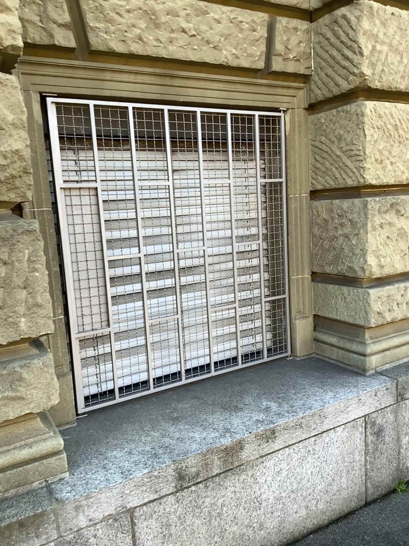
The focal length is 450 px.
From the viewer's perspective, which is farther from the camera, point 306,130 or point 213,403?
point 306,130

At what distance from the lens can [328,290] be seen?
109 inches

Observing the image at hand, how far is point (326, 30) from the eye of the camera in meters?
2.50

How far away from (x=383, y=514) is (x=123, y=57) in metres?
2.62

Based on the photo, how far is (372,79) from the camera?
2436 mm

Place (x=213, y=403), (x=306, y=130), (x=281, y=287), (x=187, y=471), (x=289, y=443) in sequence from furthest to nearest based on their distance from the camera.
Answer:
(x=281, y=287)
(x=306, y=130)
(x=213, y=403)
(x=289, y=443)
(x=187, y=471)

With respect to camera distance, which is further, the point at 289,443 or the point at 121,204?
the point at 121,204

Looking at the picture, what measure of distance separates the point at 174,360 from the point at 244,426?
2.11 feet

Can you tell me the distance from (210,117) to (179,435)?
5.56 feet

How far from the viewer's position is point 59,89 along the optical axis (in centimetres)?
206

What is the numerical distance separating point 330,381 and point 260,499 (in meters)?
0.74

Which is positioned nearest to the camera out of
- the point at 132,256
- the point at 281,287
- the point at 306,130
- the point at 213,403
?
the point at 213,403

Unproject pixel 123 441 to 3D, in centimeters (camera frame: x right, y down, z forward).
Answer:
(-35, 76, 197)

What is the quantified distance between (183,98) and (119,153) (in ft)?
1.45

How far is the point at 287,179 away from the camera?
2803mm

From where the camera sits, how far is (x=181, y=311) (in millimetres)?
2586

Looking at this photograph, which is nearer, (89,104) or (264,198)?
(89,104)

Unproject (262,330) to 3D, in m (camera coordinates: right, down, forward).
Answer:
(0.38, 0.42, 2.96)

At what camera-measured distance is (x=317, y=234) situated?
2.74 metres

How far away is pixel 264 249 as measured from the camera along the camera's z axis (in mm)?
2895

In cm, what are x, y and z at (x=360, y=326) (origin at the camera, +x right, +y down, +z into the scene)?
(89, 34, 258)

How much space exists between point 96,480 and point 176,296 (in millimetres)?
1112

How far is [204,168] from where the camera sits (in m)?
2.65
